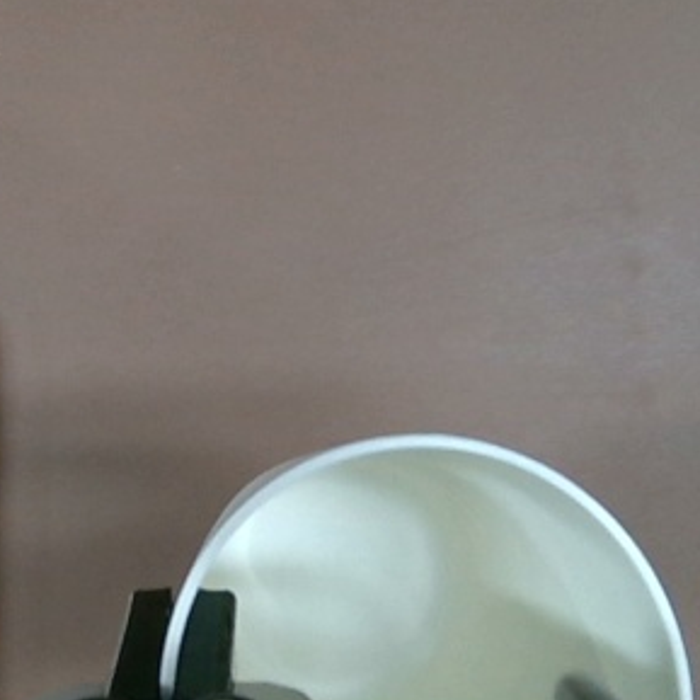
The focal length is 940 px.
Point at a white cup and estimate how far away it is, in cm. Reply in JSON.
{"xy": [432, 580], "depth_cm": 19.4}
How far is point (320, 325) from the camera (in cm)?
35.2
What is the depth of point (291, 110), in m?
0.359
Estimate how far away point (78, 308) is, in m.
0.365
